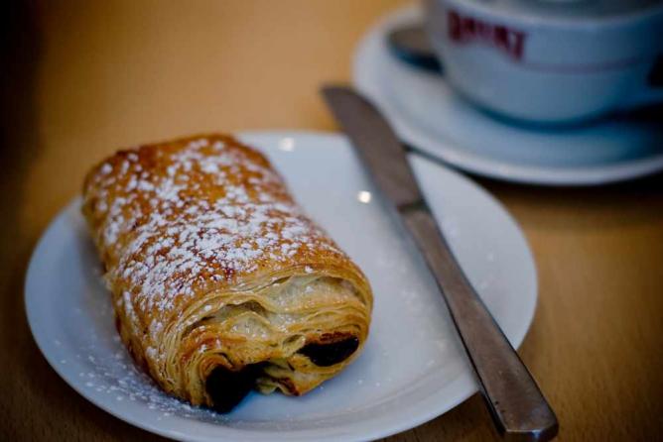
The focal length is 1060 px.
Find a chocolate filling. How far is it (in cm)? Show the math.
Position in the image: (331, 352)
Opposite edges: (299, 352), (358, 346)
Apparent span = sqrt((358 - 299)^2 + (352 - 346)^2) = 59 px
Real span ≈ 1.9 cm
Distance from the camera = focal length * real span / apparent span = 1060 * 1.9 / 59 = 34.1 cm
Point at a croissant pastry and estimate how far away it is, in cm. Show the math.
Position in the image: (221, 274)
Opposite edges: (104, 161), (331, 377)
Apparent span = sqrt((331 - 104)^2 + (377 - 161)^2) = 313 px
Real span ≈ 9.8 cm
Distance from the camera = focal length * real span / apparent span = 1060 * 9.8 / 313 = 33.2 cm
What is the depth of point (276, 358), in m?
0.324
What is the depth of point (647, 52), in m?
0.426
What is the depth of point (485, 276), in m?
0.372
